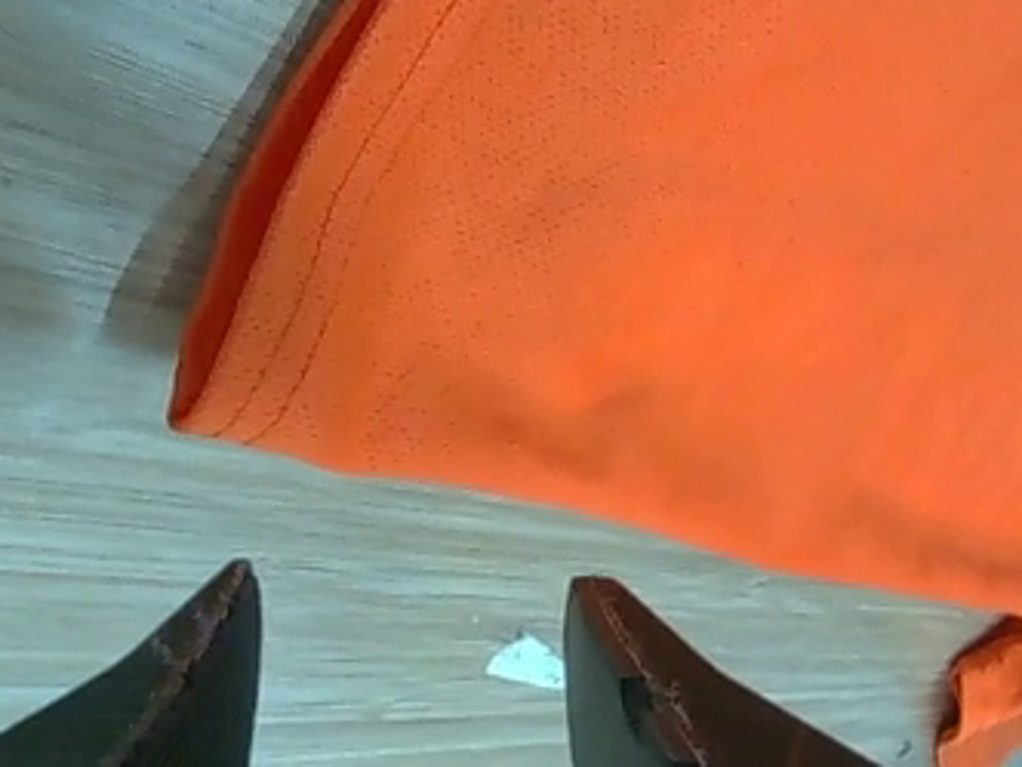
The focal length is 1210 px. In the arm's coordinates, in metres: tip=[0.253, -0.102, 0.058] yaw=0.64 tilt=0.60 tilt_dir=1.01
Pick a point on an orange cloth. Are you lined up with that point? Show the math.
Orange cloth: pixel (851, 143)
Spot straight below the gripper: (262, 406)
Gap right in the picture ~ 0.122 m
Gap up in the picture ~ 0.011 m
Picture right, in the arm's axes = (cos(yaw), sin(yaw)) = (cos(0.64), sin(0.64)) = (0.802, 0.597)
Picture up, in the arm's axes = (-sin(yaw), cos(yaw)) = (-0.597, 0.802)
Move = gap right * picture right + gap up * picture up = 0.122 * (0.802, 0.597) + 0.011 * (-0.597, 0.802) = (0.091, 0.082) m
Goal = tip + move = (0.253, -0.102) + (0.091, 0.082) = (0.344, -0.020) m
Length of the move = sqrt(0.091**2 + 0.082**2) = 0.122 m
Lined up (within 0.02 m)? 0.122 >= 0.02, so no
